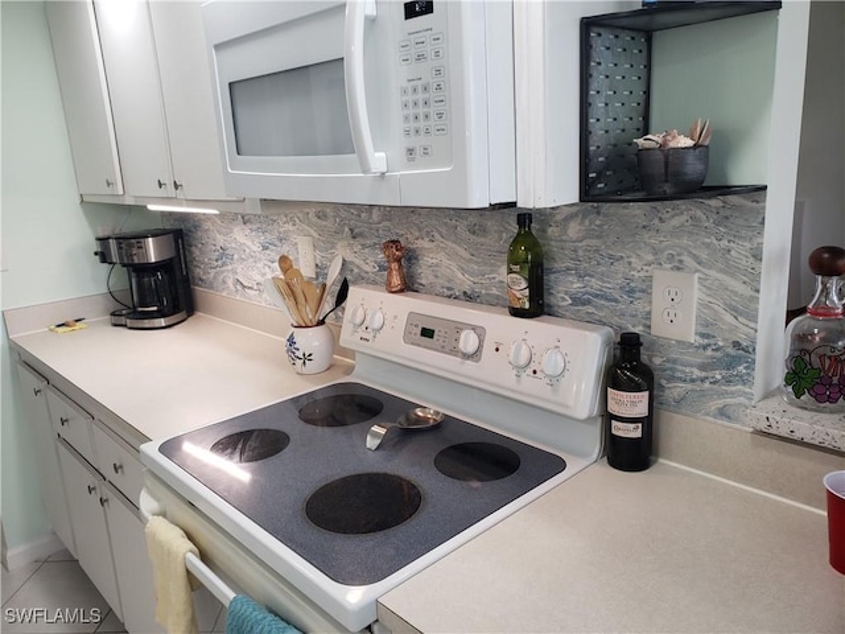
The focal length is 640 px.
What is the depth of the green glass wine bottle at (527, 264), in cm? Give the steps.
Opposite edges: (525, 211), (525, 318)
Physical size across the view ≈ 20.6 cm
Apparent size = 318 - 211 = 107 px
Depth = focal length · physical size / apparent size = 640 · 20.6 / 107 = 123.2 cm
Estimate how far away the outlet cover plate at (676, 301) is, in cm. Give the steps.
Opposite edges: (675, 270), (672, 340)
Physical size across the view ≈ 11.9 cm
Apparent size = √((675 - 672)² + (340 - 270)²) = 70 px
Depth = focal length · physical size / apparent size = 640 · 11.9 / 70 = 108.8 cm
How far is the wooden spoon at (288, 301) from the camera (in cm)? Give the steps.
Opposite edges: (277, 276), (303, 326)
Physical size across the view ≈ 15.1 cm
Apparent size = √((303 - 277)² + (326 - 276)²) = 56 px
Depth = focal length · physical size / apparent size = 640 · 15.1 / 56 = 172.6 cm
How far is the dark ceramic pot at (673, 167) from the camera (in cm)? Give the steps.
Opposite edges: (637, 170), (708, 170)
Physical size across the view ≈ 10.3 cm
Apparent size = 708 - 637 = 71 px
Depth = focal length · physical size / apparent size = 640 · 10.3 / 71 = 92.8 cm
